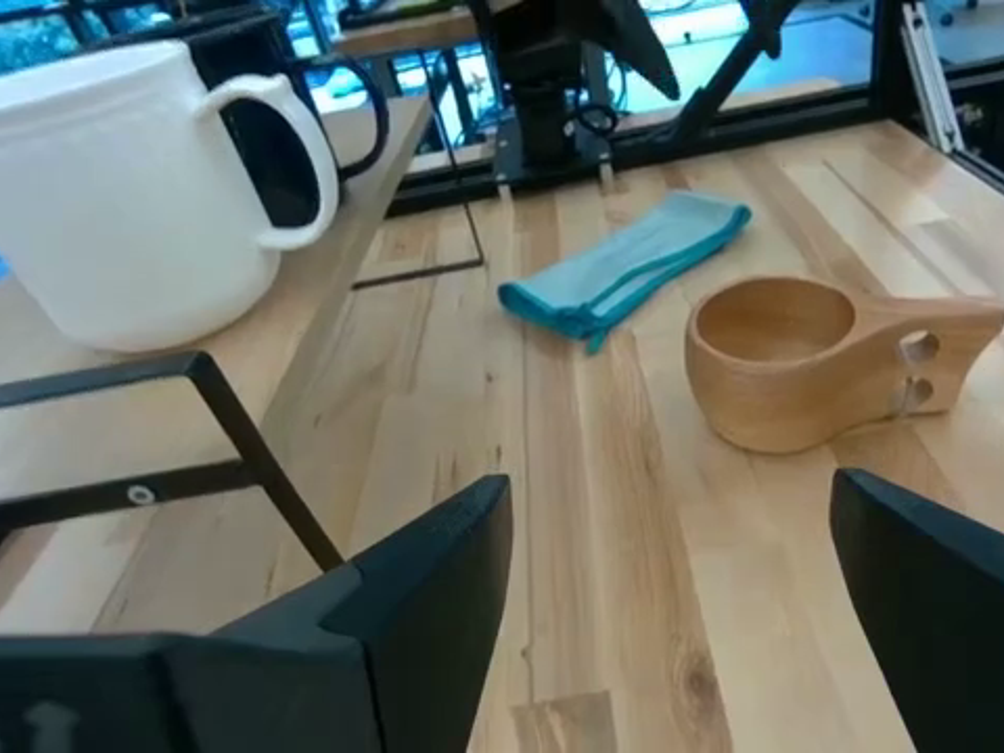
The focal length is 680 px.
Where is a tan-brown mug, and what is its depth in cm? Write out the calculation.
Location: (818, 358)
Edge pixels: (687, 366), (971, 366)
Span in the image = 971 - 687 = 284 px
Actual span: about 14.6 cm
Distance from the camera = focal length * actual span / span in the image = 680 * 14.6 / 284 = 35.0 cm
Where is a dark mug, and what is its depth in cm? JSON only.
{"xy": [237, 40], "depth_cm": 27.2}
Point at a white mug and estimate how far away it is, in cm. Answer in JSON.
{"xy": [84, 160], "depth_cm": 19.5}
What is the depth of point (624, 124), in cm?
80.3
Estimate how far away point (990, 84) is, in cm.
70.7
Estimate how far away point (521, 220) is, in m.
0.666
